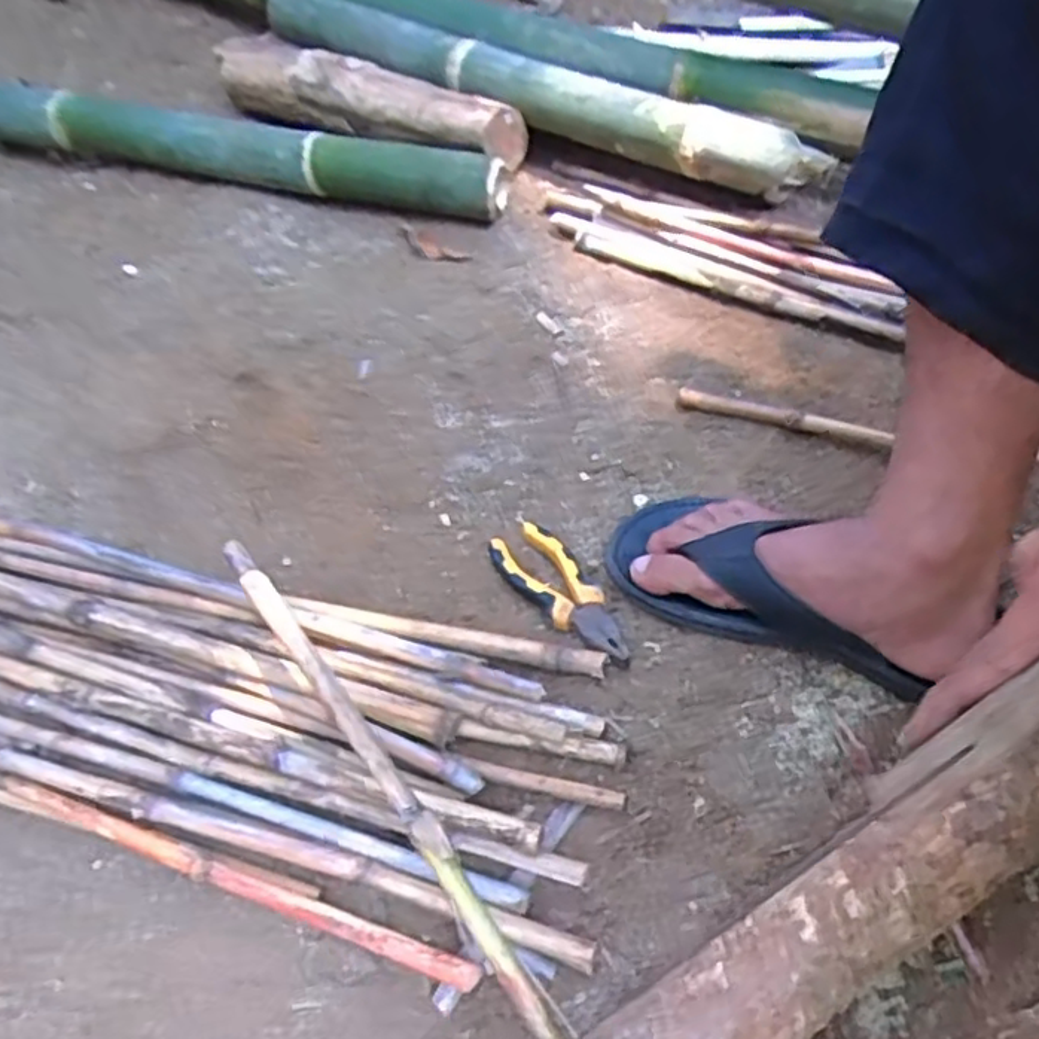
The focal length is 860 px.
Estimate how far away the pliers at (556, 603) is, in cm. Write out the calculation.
Opposite edges: (493, 537), (623, 666)
Real size across the line of sight ≈ 13.5 cm
Size in pixels = √((623 - 493)² + (666 - 537)²) = 183 px
Distance = focal length × real size / size in pixels = 860 × 13.5 / 183 = 63.4 cm
